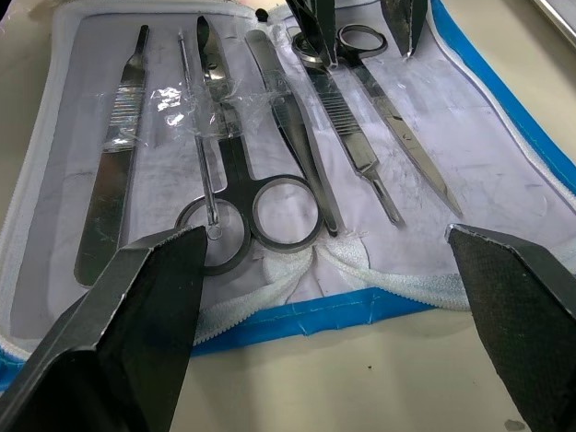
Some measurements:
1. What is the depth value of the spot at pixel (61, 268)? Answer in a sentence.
It's 99 millimetres away.
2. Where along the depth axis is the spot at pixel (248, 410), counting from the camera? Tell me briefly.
Roughly 82 millimetres from the viewpoint.
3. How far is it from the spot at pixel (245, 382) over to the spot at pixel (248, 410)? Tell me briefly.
Around 6 millimetres, point to point.
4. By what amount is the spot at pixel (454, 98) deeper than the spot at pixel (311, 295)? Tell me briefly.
Something like 37 millimetres.
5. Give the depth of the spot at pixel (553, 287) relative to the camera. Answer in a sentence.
It's 64 millimetres away.
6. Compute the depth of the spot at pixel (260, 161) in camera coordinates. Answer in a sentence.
That's 119 millimetres.
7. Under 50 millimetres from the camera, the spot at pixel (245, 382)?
No
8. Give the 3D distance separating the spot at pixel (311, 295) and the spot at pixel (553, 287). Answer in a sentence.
That's roughly 52 millimetres.
